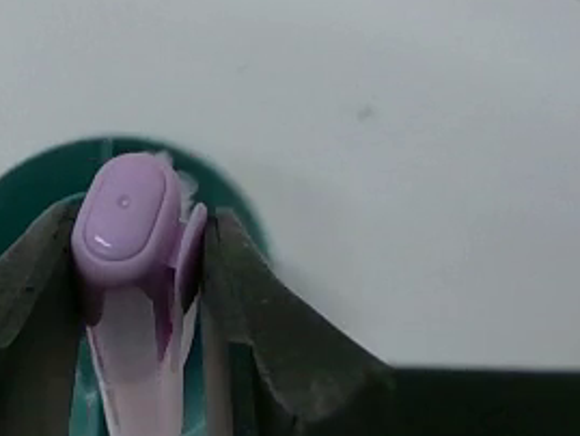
Camera-wise, the surface at [108, 184] or the surface at [404, 35], which is closer?
The surface at [108, 184].

Report the point-to-point distance between the surface at [307, 223] and the surface at [404, 35]. Give it in cm.
~14.6 centimeters.

Please tell me the depth of the surface at [61, 76] as seen from the camera. Give it in cm.
~52.2 centimeters.

